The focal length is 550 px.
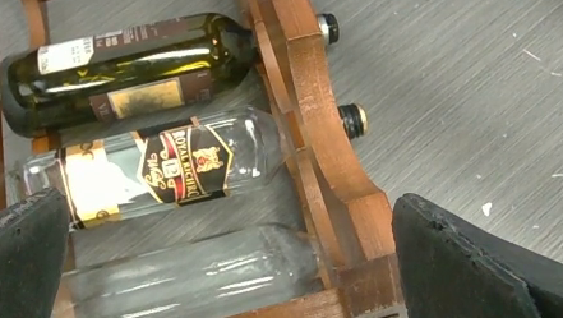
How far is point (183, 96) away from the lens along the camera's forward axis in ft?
1.509

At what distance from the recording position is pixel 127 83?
1.438 ft

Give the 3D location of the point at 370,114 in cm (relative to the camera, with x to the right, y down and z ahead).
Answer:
(7.7, -4.0, 49.3)

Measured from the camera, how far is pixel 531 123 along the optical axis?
48.1 centimetres

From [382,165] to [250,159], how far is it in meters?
0.123

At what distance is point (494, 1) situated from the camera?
52.9 cm

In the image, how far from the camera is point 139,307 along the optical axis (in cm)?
37.5

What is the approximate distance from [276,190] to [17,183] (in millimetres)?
204

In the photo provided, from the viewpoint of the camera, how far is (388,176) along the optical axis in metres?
0.470

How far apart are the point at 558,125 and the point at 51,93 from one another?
1.376ft

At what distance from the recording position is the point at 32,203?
0.123 metres

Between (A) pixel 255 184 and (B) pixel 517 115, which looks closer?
(A) pixel 255 184

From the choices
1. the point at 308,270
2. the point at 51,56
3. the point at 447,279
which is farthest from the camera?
the point at 51,56

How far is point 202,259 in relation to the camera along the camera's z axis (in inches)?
15.04

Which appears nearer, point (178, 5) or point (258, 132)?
point (258, 132)

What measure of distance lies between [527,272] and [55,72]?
409 millimetres

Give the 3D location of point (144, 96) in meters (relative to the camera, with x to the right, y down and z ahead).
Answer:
(-0.114, -0.052, 0.448)

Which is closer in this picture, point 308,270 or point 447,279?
point 447,279

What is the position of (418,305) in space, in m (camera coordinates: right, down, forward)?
(0.031, 0.033, 0.130)

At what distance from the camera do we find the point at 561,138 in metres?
0.474

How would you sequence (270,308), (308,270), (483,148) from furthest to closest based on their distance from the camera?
(483,148), (308,270), (270,308)

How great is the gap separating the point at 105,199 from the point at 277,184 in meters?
0.145

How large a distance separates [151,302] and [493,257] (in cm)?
31.4
